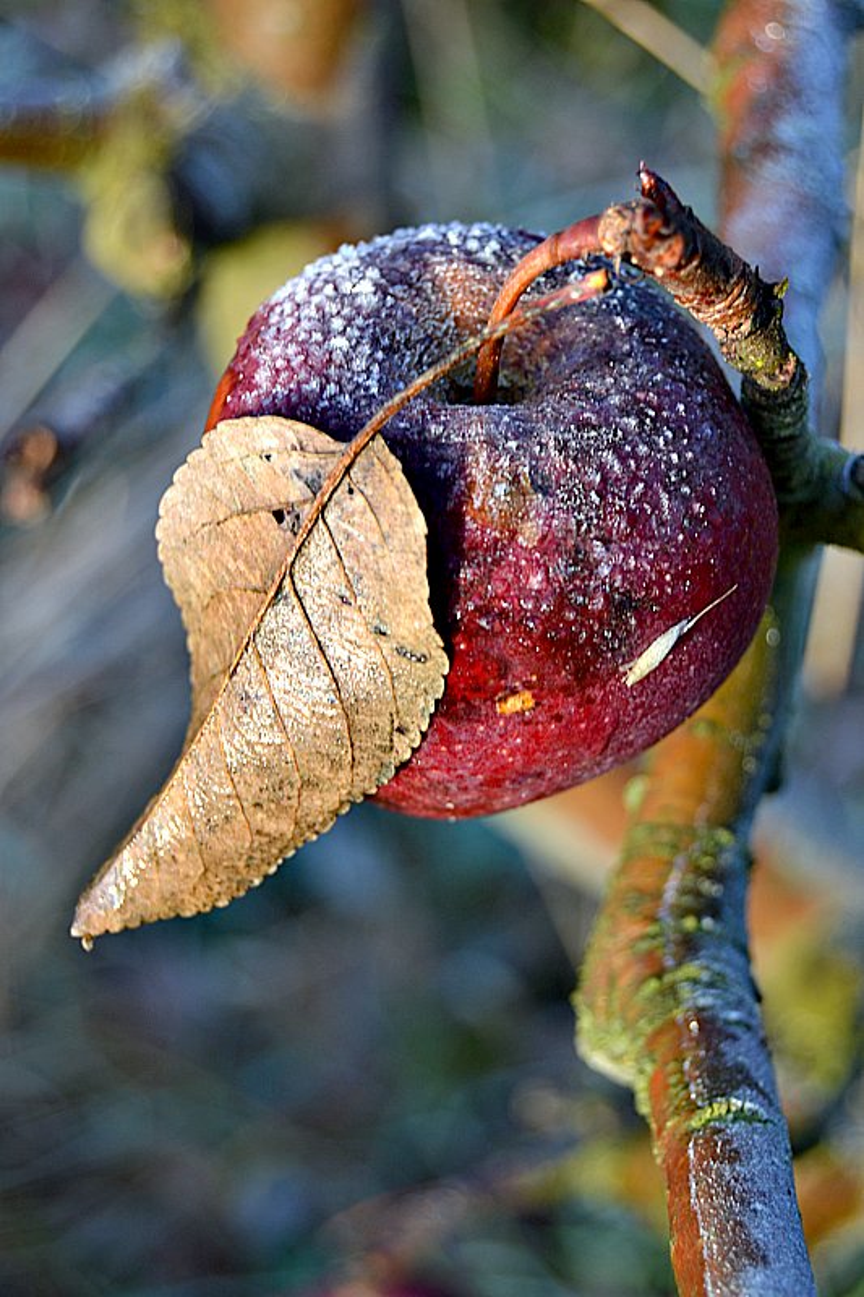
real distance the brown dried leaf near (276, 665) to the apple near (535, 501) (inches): 1.4
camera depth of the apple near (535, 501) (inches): 9.3
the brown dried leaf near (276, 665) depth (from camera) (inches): 9.5
